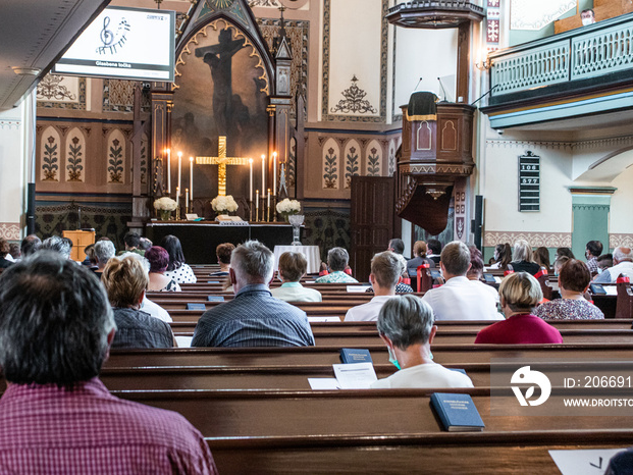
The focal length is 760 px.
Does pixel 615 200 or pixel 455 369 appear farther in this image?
pixel 615 200

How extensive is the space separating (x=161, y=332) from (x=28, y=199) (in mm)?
9010

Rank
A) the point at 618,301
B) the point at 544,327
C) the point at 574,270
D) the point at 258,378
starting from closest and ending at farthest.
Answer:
the point at 258,378, the point at 544,327, the point at 574,270, the point at 618,301

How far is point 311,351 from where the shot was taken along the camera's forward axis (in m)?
3.37

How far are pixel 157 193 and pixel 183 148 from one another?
4.06 ft

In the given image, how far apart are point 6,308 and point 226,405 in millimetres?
1049

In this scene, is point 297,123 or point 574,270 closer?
point 574,270

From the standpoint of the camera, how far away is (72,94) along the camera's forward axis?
48.4 feet

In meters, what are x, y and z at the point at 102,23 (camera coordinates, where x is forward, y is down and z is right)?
(9.19, -2.56, -2.57)

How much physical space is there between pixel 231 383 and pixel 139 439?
1366 millimetres

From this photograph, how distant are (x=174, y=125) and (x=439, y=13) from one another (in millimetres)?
5472

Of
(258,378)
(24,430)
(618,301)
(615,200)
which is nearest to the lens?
(24,430)

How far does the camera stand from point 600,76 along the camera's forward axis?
10.7 metres

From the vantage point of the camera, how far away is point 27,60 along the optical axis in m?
8.19

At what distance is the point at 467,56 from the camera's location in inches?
507

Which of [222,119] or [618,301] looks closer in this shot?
[618,301]

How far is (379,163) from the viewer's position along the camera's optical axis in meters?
15.9

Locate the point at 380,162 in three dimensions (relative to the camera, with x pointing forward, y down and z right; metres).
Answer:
(15.85, -1.56, 1.34)

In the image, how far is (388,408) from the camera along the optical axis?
7.67 ft

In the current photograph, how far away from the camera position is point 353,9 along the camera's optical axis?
15.7 m

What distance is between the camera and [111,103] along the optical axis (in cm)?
1480

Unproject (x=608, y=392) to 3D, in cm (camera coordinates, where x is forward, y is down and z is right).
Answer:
(259, 53, 100)

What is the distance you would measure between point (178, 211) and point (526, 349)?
436 inches
